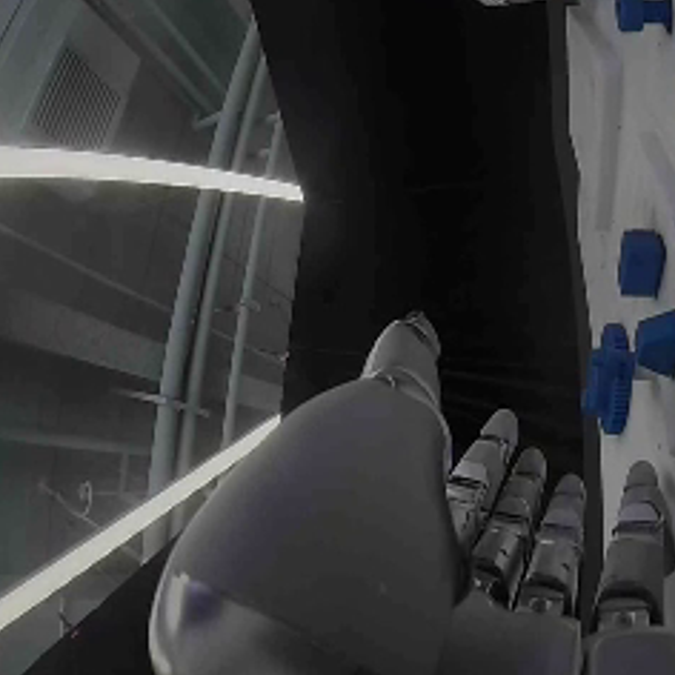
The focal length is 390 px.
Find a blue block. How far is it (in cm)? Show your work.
Location: (642, 253)
Edge pixels: (642, 230), (642, 296)
Span in the image = 296 − 230 = 66 px
Actual span ≈ 1.9 cm
Depth = focal length × actual span ÷ span in the image = 390 × 1.9 ÷ 66 = 11.2 cm
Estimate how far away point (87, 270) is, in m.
1.867
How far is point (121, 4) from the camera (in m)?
1.972
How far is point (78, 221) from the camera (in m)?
1.805
